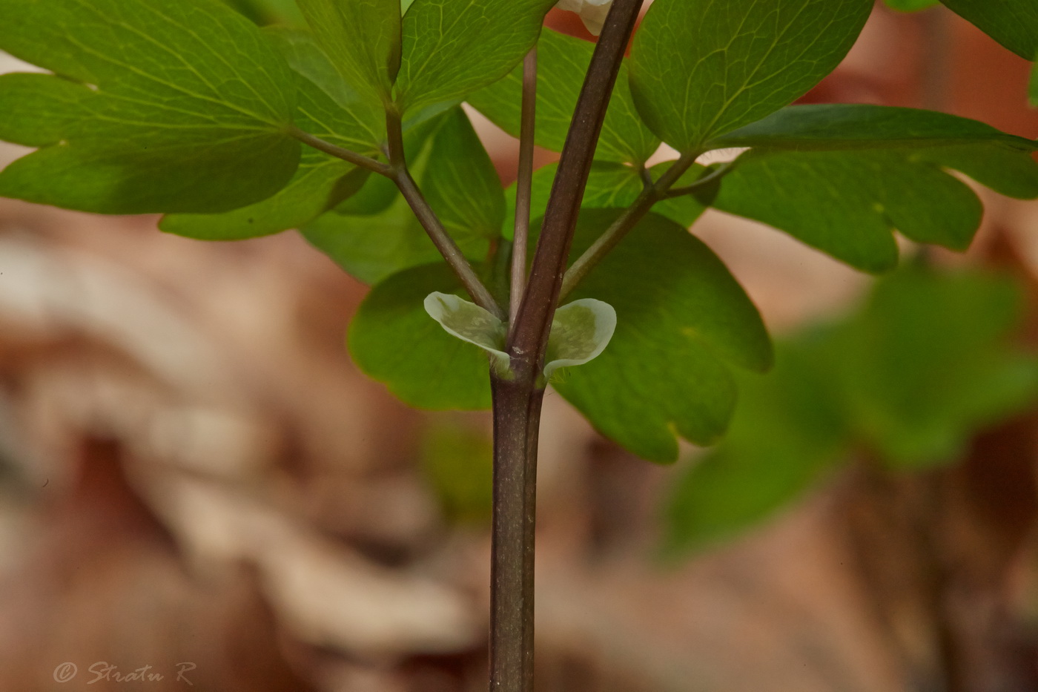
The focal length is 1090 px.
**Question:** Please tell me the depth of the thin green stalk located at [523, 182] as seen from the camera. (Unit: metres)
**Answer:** 0.054m

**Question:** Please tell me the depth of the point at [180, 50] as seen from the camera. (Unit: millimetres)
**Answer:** 49mm

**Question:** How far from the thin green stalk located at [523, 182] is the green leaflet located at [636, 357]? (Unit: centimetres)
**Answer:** 1.4cm

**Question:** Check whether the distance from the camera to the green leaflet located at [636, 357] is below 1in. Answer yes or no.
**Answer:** no

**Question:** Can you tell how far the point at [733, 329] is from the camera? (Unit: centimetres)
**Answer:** 6.4cm

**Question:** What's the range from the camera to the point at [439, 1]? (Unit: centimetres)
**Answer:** 4.7cm

